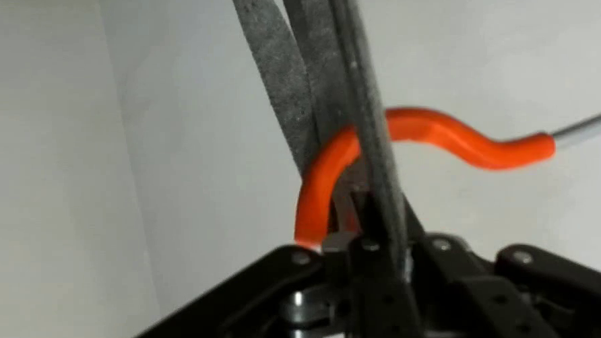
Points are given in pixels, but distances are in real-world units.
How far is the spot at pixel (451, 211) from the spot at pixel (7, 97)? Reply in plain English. ~110.0 centimetres
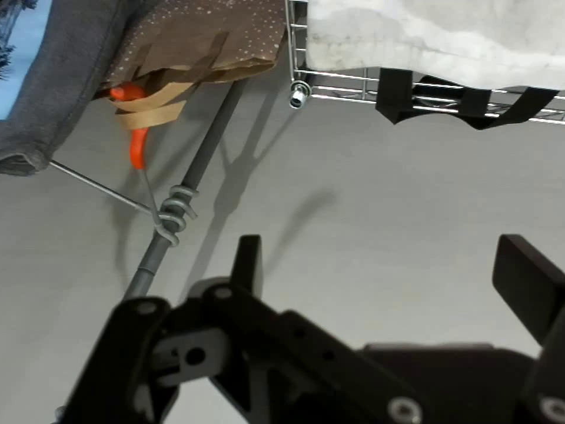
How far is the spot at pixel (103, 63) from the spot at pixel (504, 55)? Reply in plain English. ~46.3 centimetres
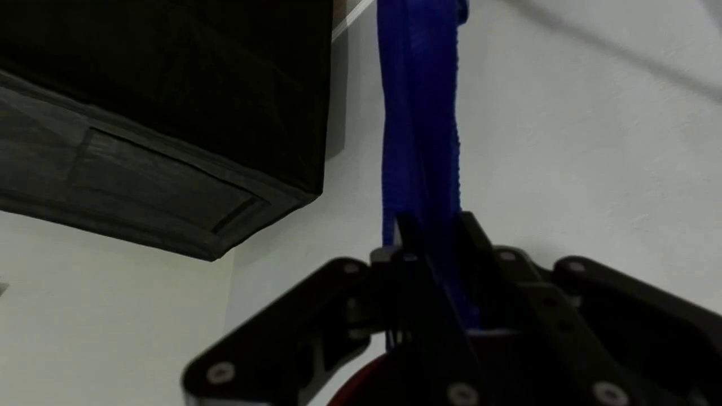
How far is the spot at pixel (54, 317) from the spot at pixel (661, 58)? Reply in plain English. ~128.7 centimetres
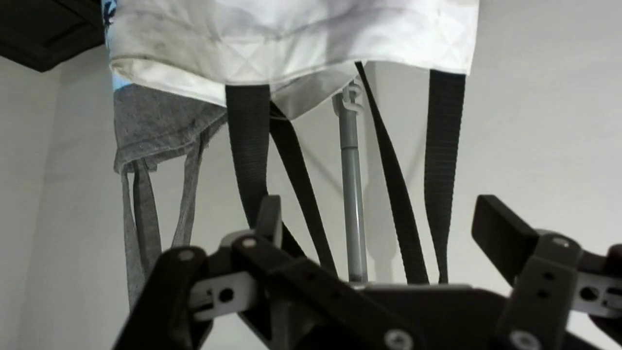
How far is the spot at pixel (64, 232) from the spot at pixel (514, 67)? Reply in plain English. ~135.6 centimetres
